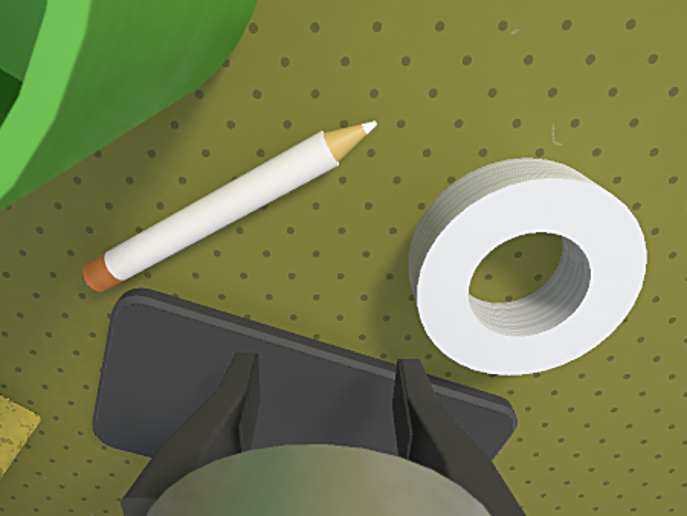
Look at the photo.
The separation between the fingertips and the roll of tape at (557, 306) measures 7 centimeters.
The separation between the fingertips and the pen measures 6 centimeters.
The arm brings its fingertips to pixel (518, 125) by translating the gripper 5 centimeters to the right, 7 centimeters up and 3 centimeters forward.
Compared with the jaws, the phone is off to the left.
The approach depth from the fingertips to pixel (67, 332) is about 2 centimeters.
